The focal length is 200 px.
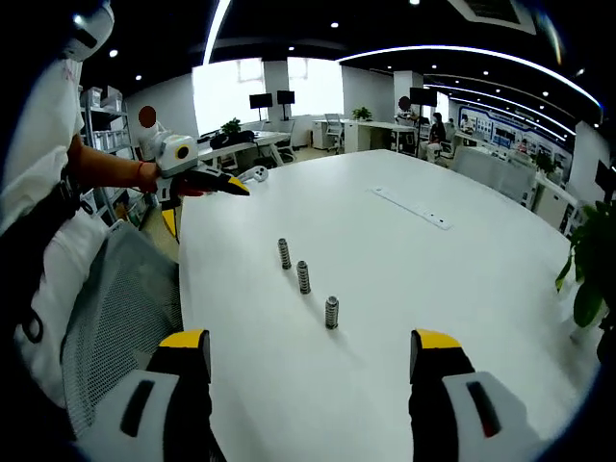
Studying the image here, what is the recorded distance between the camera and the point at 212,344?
0.231 m

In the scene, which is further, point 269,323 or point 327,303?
point 269,323

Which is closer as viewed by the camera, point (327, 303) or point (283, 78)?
point (327, 303)

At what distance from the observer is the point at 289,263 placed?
0.352 m

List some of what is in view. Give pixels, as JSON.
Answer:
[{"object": "mesh chair", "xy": [116, 319]}]

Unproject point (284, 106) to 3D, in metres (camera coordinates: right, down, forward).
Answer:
(-0.646, -3.122, 4.041)

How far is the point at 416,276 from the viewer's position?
0.312m

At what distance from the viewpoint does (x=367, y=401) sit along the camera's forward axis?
16.4cm

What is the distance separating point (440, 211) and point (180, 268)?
0.670m

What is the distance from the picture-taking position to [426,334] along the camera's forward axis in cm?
9.0

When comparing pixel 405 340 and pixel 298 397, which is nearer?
pixel 298 397

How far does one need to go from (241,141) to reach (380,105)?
5302mm

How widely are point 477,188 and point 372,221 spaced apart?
0.643m

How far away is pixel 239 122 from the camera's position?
2.667 m

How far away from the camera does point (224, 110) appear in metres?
3.513

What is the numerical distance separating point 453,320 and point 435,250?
0.168 m

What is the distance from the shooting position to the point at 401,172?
0.764m

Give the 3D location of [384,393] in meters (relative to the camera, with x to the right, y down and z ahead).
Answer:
(0.082, 0.175, 0.169)
